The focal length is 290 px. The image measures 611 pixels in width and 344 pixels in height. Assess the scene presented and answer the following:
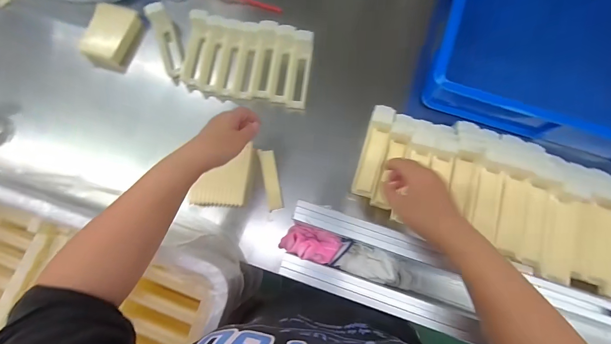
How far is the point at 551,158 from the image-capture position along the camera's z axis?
0.472 m

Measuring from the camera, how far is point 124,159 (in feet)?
1.905

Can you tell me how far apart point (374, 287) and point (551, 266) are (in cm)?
25.7

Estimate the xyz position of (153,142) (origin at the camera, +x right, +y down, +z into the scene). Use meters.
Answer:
(-0.314, -0.061, 0.611)

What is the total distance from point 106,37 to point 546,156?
844 mm

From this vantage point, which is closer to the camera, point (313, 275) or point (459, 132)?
point (313, 275)

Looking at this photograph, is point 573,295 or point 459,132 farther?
point 459,132

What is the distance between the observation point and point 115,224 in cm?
29.6

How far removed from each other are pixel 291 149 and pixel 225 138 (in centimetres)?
39.1

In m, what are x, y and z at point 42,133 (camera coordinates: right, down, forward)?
(-0.466, -0.068, 0.524)

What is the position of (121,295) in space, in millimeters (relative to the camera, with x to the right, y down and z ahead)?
(-201, 135, 322)

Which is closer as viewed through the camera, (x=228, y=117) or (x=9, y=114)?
(x=228, y=117)

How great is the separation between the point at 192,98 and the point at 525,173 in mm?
621

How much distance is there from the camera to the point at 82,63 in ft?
1.878

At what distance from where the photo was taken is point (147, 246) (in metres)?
0.326

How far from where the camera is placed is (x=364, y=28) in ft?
6.811

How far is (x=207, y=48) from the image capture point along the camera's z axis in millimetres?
608

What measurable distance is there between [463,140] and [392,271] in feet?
0.842

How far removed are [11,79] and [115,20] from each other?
1.031 ft

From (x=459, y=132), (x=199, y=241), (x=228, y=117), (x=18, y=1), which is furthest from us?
(x=18, y=1)

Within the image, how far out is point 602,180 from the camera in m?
0.463

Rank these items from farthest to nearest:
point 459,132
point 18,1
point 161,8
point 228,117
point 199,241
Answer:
point 18,1
point 161,8
point 459,132
point 199,241
point 228,117

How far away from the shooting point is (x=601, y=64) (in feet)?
2.186
